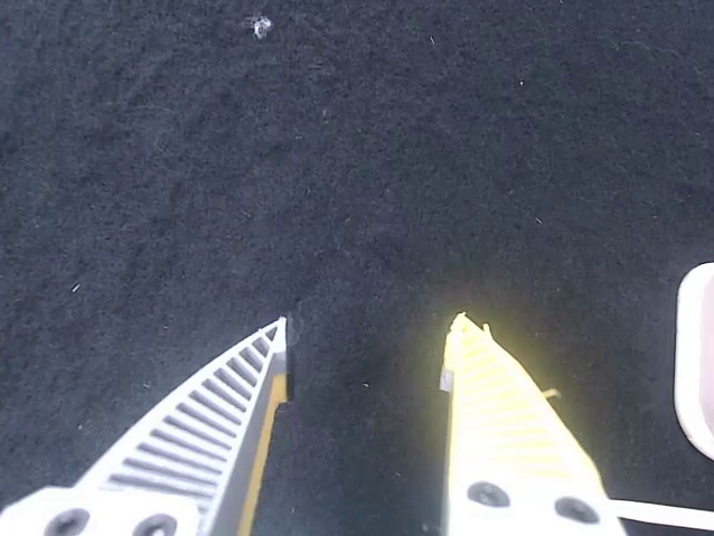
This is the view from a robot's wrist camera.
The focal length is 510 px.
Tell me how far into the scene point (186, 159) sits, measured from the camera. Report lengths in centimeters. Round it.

19 centimeters

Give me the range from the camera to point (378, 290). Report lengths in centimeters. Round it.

18 centimeters

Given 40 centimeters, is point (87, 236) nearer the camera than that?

Yes

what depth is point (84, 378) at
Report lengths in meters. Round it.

0.16 meters

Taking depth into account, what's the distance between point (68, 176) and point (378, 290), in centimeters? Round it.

12 centimeters

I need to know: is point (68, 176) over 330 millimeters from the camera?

No

